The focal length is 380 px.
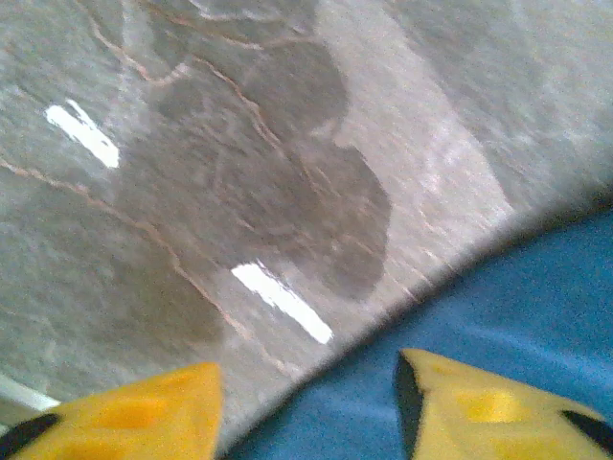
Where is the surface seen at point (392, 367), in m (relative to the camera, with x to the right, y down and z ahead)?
(0.026, 0.040, 0.109)

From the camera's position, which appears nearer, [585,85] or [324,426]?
[585,85]

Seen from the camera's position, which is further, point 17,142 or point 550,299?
point 550,299

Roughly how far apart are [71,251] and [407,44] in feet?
0.278

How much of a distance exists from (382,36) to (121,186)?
0.062 metres

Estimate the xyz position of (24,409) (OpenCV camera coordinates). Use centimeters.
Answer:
(-7.6, 4.9, 10.2)

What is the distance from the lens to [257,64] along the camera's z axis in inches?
2.87

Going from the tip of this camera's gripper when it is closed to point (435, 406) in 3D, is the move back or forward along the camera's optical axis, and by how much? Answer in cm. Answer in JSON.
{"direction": "back", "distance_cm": 2.7}

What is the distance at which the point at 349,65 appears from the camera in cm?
7.6

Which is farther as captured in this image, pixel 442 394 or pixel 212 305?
pixel 212 305

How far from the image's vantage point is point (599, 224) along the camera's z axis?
4.00 inches

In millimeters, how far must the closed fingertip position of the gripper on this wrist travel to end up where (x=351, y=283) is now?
25

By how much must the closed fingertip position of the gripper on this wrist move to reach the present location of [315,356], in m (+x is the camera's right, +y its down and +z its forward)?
(0.003, 0.002, 0.016)

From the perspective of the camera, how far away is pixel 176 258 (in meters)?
0.089

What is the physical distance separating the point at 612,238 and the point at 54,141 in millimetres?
138

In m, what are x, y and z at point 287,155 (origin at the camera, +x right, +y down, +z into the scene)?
(-0.003, -0.016, 0.082)

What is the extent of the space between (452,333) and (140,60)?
9.9 centimetres

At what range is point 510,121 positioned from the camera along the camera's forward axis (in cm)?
8.6

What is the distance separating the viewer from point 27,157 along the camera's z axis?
7.4cm

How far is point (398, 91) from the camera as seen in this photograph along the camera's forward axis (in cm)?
7.9

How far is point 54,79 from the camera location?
69 millimetres

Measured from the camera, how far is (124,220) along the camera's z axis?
0.083 meters

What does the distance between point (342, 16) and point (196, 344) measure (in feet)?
0.279

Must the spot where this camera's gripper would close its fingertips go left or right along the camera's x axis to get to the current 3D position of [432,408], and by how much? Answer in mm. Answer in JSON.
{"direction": "right", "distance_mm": 23}

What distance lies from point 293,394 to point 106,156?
0.085 m
